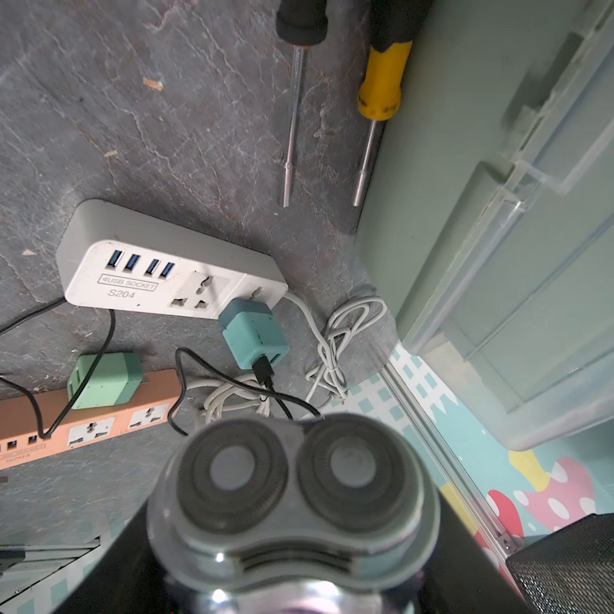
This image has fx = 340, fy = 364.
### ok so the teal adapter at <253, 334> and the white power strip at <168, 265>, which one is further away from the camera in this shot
Between the teal adapter at <253, 334> and the white power strip at <168, 265>, the one lying at greater depth is the teal adapter.

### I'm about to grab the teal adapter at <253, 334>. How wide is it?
The estimated width of the teal adapter at <253, 334> is 0.042 meters.

